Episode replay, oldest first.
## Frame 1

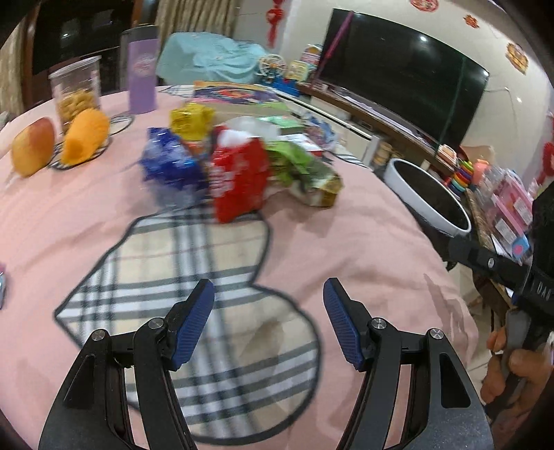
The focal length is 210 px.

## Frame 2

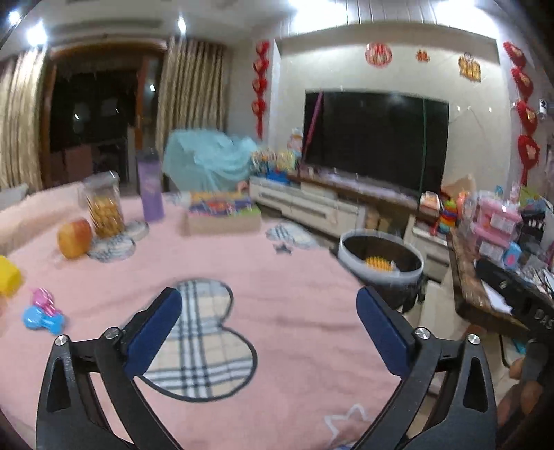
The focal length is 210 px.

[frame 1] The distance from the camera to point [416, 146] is ninety-nine centimetres.
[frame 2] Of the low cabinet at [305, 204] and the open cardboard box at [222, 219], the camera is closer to the open cardboard box.
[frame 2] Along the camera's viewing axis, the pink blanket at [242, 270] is thirty-seven centimetres out.
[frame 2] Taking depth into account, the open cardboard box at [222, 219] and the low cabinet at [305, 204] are one hundred twenty-nine centimetres apart.
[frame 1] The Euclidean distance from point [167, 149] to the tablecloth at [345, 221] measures nineteen centimetres.
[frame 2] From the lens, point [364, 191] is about one hundred thirty-five centimetres away.
